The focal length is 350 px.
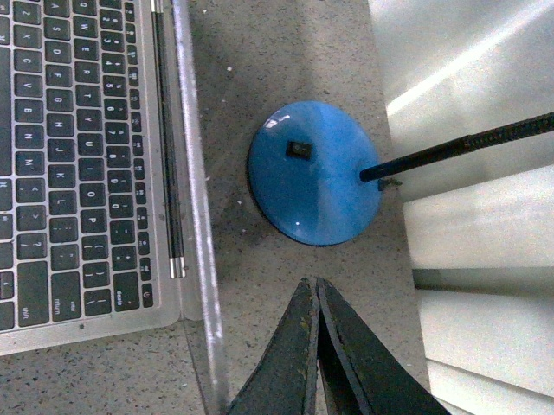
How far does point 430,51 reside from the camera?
0.359 metres

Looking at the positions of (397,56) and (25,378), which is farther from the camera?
(397,56)

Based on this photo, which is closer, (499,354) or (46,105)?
(46,105)

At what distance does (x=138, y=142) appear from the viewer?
10.51 inches

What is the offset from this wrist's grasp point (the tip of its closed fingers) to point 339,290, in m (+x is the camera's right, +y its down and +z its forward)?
(0.050, 0.051, 0.221)

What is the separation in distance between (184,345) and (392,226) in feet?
0.759

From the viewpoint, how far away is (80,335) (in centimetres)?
22.9

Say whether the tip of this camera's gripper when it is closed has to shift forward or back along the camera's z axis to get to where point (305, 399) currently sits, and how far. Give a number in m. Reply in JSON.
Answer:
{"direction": "back", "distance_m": 0.042}

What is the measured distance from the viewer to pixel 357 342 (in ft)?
0.236

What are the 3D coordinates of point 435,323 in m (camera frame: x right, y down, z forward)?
(0.156, 0.111, 0.337)

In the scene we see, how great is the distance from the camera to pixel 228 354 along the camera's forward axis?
27.0 centimetres

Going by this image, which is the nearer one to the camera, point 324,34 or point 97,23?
point 97,23

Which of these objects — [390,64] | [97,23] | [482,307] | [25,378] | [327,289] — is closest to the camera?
[327,289]

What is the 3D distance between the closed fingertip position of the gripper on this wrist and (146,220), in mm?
192

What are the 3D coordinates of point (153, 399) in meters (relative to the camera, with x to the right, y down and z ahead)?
(-0.088, 0.134, 0.244)

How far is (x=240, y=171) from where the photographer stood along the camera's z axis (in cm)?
30.2

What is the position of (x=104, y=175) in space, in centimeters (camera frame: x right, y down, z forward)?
(-12.8, -2.6, 25.3)

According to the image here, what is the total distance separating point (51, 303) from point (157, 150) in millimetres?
131

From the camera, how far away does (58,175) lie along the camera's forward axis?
0.241 m

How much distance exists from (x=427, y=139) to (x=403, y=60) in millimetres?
109

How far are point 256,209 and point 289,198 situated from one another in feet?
0.099

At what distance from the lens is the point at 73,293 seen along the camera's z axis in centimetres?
23.2

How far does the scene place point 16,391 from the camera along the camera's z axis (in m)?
0.215

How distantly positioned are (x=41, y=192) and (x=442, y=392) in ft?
1.270

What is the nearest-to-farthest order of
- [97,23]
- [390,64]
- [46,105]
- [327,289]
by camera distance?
[327,289] < [46,105] < [97,23] < [390,64]

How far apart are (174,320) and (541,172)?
0.290 metres

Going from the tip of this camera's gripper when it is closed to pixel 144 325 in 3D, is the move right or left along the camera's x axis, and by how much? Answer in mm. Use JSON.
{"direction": "left", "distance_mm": 103}
